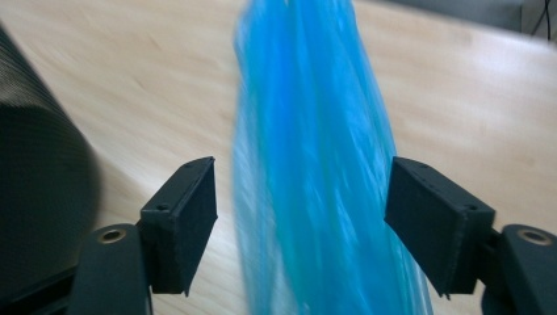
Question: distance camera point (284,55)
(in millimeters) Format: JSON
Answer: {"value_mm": 267}

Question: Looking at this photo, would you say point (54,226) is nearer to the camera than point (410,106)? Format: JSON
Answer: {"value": true}

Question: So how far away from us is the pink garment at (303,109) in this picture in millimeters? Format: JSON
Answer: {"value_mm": null}

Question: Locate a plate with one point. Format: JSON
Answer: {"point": null}

